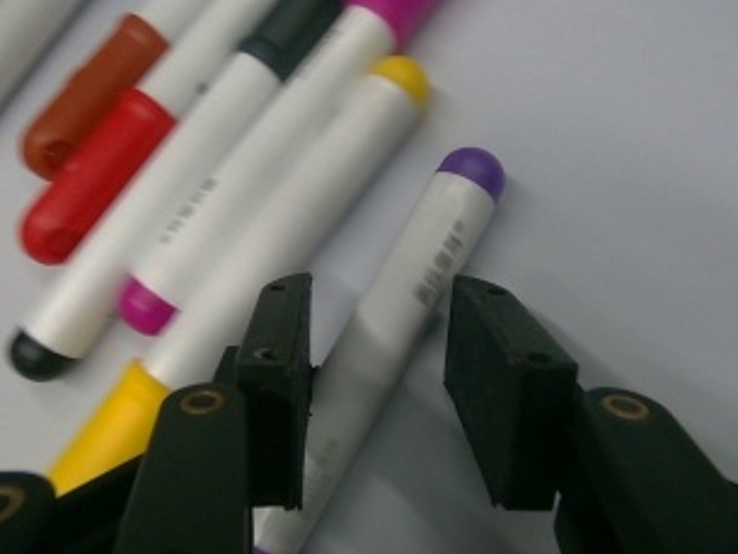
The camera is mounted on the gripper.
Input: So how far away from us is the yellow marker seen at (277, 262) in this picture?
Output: 112 mm
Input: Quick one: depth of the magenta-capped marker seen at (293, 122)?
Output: 119 mm
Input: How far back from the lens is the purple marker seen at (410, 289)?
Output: 108 mm
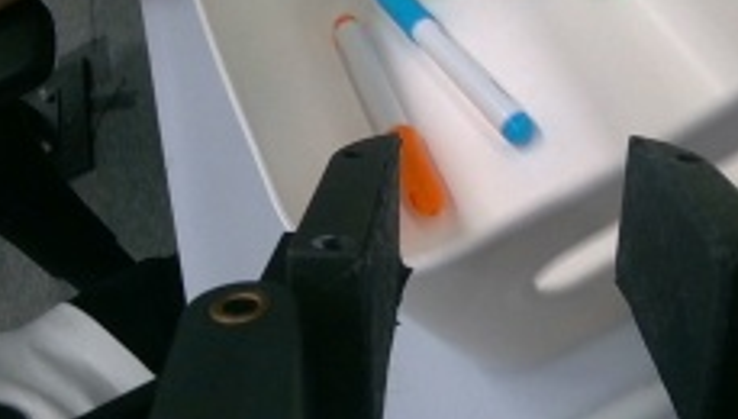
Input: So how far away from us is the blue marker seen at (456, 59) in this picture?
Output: 332 mm
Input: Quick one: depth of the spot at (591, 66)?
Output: 324 mm
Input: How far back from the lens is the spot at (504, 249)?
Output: 164 mm
